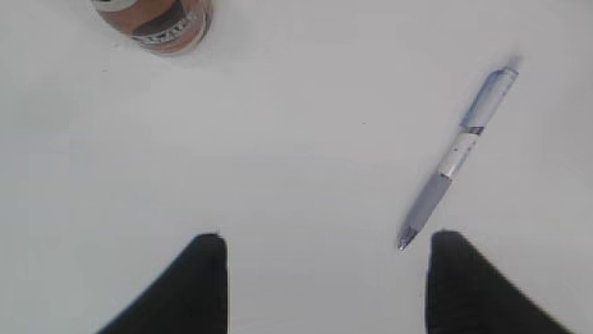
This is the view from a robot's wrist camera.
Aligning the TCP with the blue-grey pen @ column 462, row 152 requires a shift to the right.
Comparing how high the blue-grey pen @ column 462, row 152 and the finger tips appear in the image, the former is higher.
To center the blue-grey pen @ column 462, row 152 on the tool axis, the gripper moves 9.0 centimetres right and 9.8 centimetres down.
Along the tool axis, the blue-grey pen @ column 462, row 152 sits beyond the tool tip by 27.0 centimetres.
